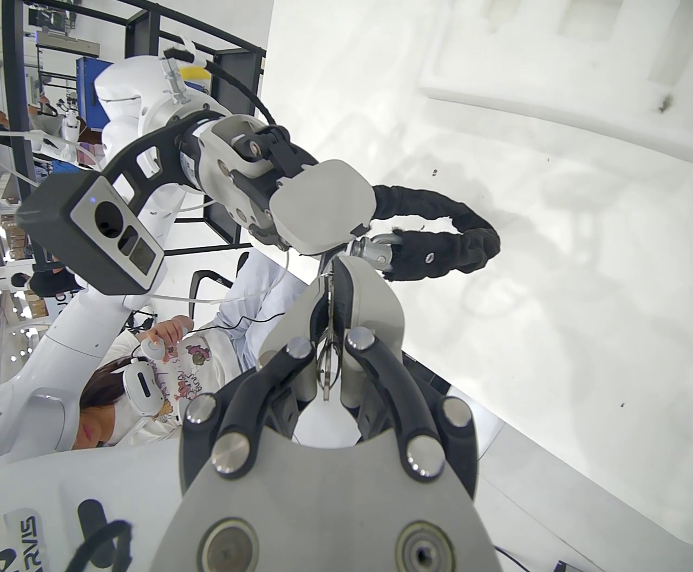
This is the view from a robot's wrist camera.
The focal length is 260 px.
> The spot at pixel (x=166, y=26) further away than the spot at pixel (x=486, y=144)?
yes
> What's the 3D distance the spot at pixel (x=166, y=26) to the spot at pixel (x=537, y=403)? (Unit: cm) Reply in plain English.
It comes to 355.7 cm.
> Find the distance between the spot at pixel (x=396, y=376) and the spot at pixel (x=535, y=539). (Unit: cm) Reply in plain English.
About 149.4 cm.
